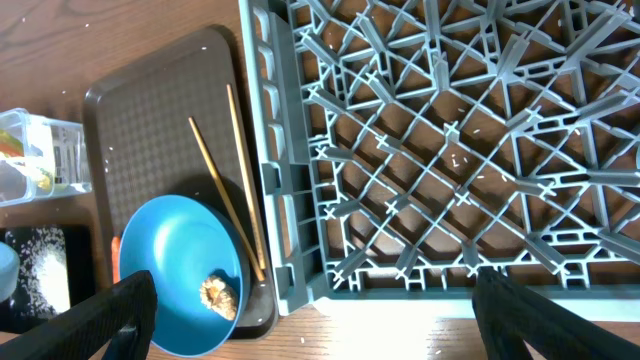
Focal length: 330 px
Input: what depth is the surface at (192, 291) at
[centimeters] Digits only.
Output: 45.2
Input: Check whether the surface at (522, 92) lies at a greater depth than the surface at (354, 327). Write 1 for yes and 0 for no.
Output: 0
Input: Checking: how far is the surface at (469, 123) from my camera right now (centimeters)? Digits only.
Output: 31.3
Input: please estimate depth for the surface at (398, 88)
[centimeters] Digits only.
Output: 33.6
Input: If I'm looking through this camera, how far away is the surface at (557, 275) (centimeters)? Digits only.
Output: 28.5
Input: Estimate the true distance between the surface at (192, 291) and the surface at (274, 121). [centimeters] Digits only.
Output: 28.6
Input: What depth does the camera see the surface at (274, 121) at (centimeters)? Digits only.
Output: 31.5
